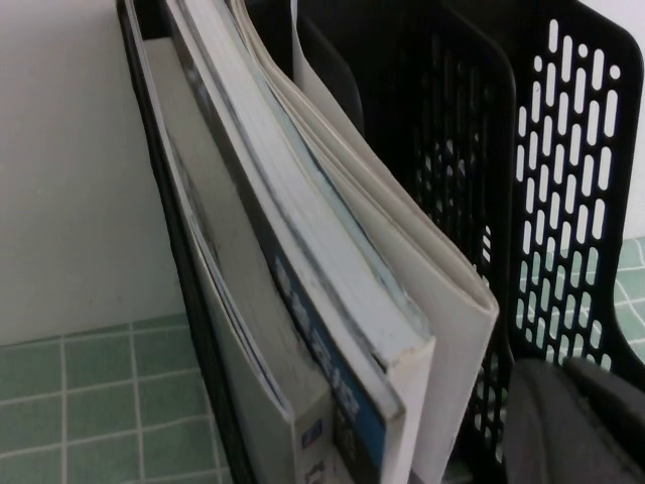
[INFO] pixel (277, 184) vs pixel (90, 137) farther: pixel (90, 137)
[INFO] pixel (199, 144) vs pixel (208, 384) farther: pixel (208, 384)
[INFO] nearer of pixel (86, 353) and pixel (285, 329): pixel (285, 329)
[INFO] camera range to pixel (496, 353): 16.9 inches
